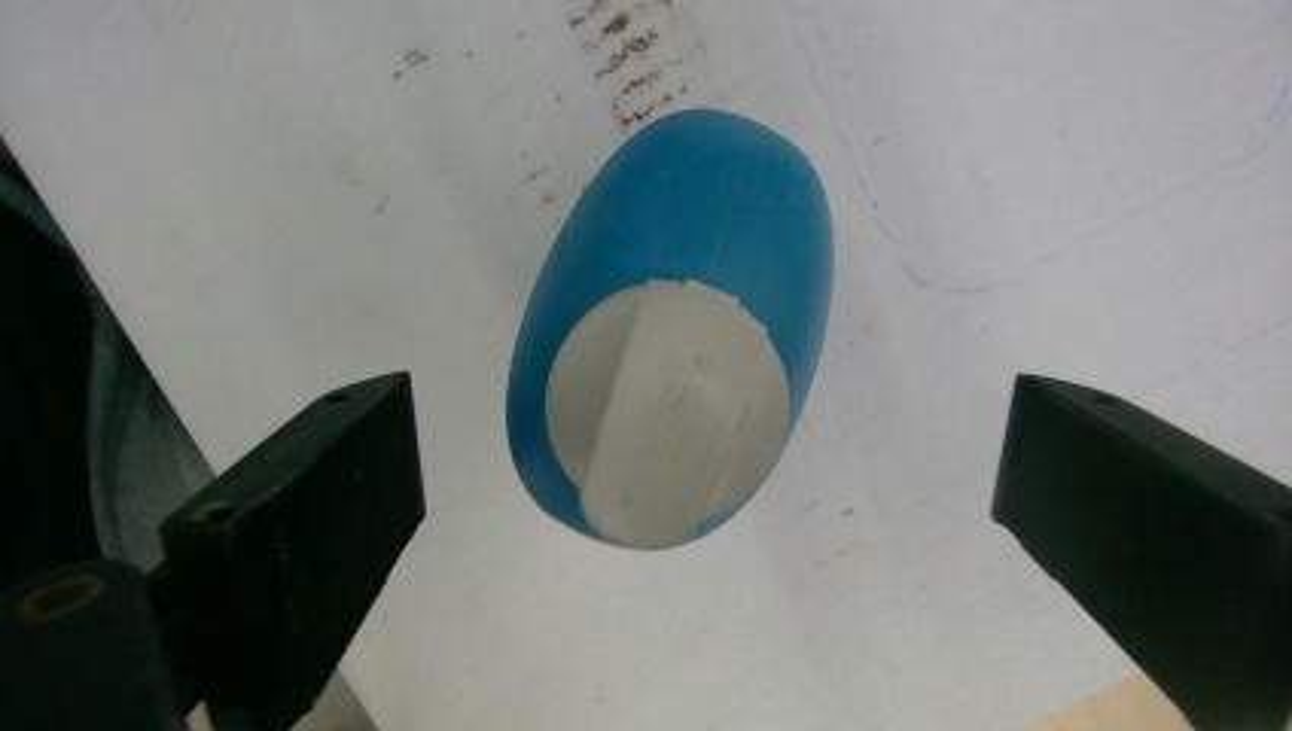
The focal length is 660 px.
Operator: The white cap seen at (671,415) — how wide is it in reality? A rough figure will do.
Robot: Around 3 cm.
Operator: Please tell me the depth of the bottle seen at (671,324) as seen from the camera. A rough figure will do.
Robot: Around 8 cm.
